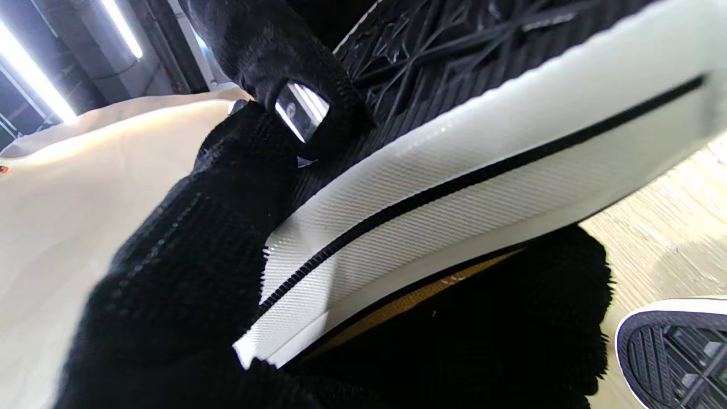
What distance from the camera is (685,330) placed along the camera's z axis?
141 mm

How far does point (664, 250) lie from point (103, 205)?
31.81 inches

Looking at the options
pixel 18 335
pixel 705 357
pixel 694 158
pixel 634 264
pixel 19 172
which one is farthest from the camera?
pixel 19 172

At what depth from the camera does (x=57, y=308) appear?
1.603ft

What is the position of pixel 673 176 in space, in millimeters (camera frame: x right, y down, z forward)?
(184, -24, 176)

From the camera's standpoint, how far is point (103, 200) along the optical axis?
61.6 cm

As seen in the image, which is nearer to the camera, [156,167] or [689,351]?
[689,351]

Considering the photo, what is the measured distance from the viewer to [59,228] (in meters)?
0.576

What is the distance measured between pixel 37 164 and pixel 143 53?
8.680 ft

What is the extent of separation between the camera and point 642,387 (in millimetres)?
160

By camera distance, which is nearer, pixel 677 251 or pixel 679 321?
pixel 679 321

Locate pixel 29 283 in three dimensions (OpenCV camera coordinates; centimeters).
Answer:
(-54.8, 11.1, 51.2)

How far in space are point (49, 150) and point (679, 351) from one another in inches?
40.18

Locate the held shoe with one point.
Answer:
[483, 148]

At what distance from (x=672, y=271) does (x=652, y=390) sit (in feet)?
0.258

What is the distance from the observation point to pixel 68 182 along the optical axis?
2.093ft

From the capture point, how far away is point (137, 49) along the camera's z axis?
8.699 feet

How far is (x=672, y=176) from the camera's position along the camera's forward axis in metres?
0.178
